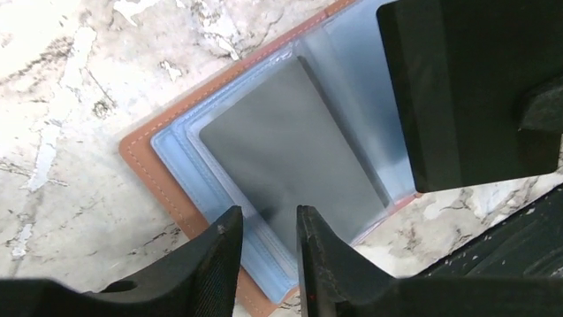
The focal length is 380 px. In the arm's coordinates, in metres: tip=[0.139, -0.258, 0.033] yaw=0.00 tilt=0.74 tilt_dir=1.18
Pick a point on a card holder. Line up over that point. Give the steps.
Card holder: pixel (327, 54)
Going straight down, the gripper lands at: (259, 203)
Error right in the picture ≈ 0.032 m
Error up in the picture ≈ 0.062 m
Picture right, in the arm's axes = (cos(yaw), sin(yaw)) = (cos(0.00), sin(0.00)) = (1.000, 0.000)
Picture up, in the arm's axes = (-sin(yaw), cos(yaw)) = (0.000, 1.000)
Move = error right × picture right + error up × picture up = 0.032 × (1.000, 0.000) + 0.062 × (0.000, 1.000) = (0.032, 0.062) m
Target = tip + move = (0.139, -0.258) + (0.032, 0.062) = (0.171, -0.196) m
Distance to move = √(0.032² + 0.062²) = 0.070 m
Lined up already (within 0.02 m)? 0.070 ≥ 0.02, so no
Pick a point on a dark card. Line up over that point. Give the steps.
Dark card: pixel (478, 34)
Going straight down, the gripper lands at: (259, 203)
Error right in the picture ≈ 0.052 m
Error up in the picture ≈ 0.064 m
Picture right, in the arm's axes = (cos(yaw), sin(yaw)) = (cos(0.00), sin(0.00)) = (1.000, 0.000)
Picture up, in the arm's axes = (-sin(yaw), cos(yaw)) = (0.000, 1.000)
Move = error right × picture right + error up × picture up = 0.052 × (1.000, 0.000) + 0.064 × (0.000, 1.000) = (0.052, 0.064) m
Target = tip + move = (0.139, -0.258) + (0.052, 0.064) = (0.191, -0.194) m
Distance to move = √(0.052² + 0.064²) = 0.082 m
Lined up already (within 0.02 m)? 0.082 ≥ 0.02, so no
